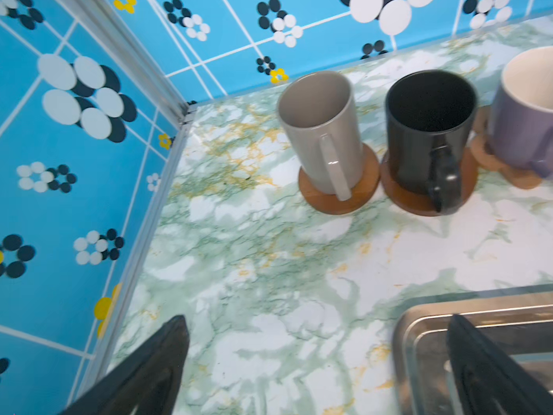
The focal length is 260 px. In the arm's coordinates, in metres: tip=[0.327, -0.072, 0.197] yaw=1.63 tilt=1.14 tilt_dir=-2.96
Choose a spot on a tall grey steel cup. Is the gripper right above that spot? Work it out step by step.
Tall grey steel cup: at (315, 104)
Going straight down, the gripper lands at: (367, 369)
Error right in the image ≈ -0.018 m
Error up in the image ≈ 0.232 m
Image right, in the arm's axes = (cos(yaw), sin(yaw)) = (cos(1.63), sin(1.63)) = (-0.059, 0.998)
Image up, in the arm's axes = (-sin(yaw), cos(yaw)) = (-0.998, -0.059)
Move = error right × image right + error up × image up = -0.018 × (-0.059, 0.998) + 0.232 × (-0.998, -0.059) = (-0.230, -0.032) m
Goal = tip + move = (0.327, -0.072) + (-0.230, -0.032) = (0.097, -0.104) m
Length of the move = √((-0.230)² + (-0.032)²) = 0.232 m
Lined up (within 0.02 m)? 0.232 ≥ 0.02, so no
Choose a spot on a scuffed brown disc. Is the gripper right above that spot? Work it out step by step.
Scuffed brown disc: at (326, 202)
Going straight down, the gripper lands at: (367, 369)
Error right in the image ≈ -0.028 m
Error up in the image ≈ 0.163 m
Image right, in the arm's axes = (cos(yaw), sin(yaw)) = (cos(1.63), sin(1.63)) = (-0.059, 0.998)
Image up, in the arm's axes = (-sin(yaw), cos(yaw)) = (-0.998, -0.059)
Move = error right × image right + error up × image up = -0.028 × (-0.059, 0.998) + 0.163 × (-0.998, -0.059) = (-0.161, -0.038) m
Goal = tip + move = (0.327, -0.072) + (-0.161, -0.038) = (0.166, -0.110) m
Length of the move = √((-0.161)² + (-0.038)²) = 0.165 m
Lined up (within 0.02 m)? 0.165 ≥ 0.02, so no
